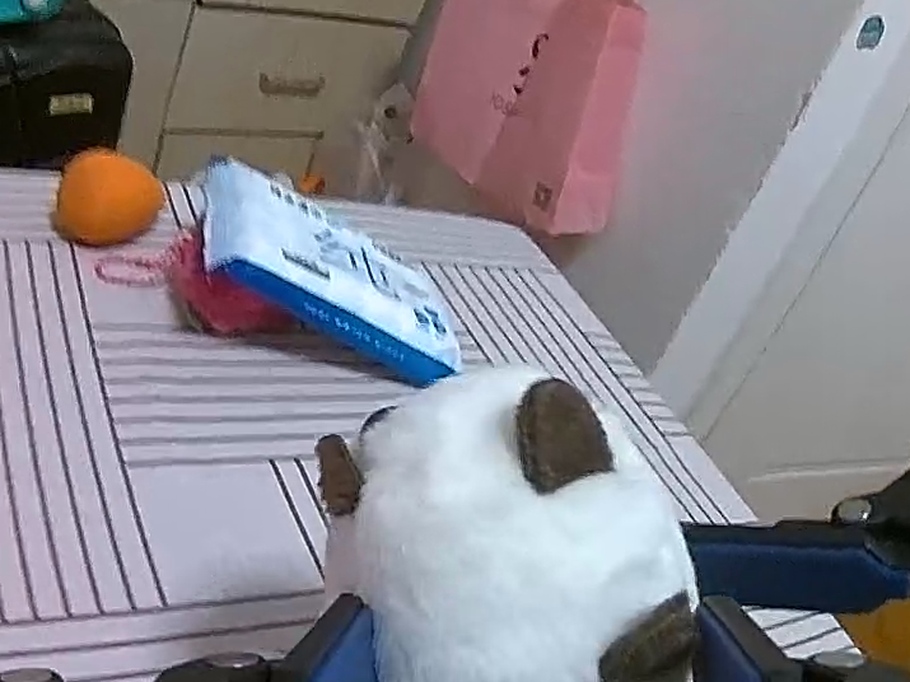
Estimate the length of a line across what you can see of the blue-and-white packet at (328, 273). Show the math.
Physical size: about 12.2 cm
Endpoints: (205, 200), (461, 352)
Size in pixels = sqrt((461 - 205)^2 + (352 - 200)^2) = 298 px
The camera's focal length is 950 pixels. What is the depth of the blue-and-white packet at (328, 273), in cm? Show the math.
Distance from the camera = focal length * physical size / size in pixels = 950 * 12.2 / 298 = 38.9 cm
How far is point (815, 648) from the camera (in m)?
0.368
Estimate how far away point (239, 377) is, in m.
0.355
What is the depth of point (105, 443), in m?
0.298
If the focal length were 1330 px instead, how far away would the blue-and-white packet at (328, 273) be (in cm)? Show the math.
Distance from the camera = focal length * physical size / size in pixels = 1330 * 12.2 / 298 = 54.4 cm
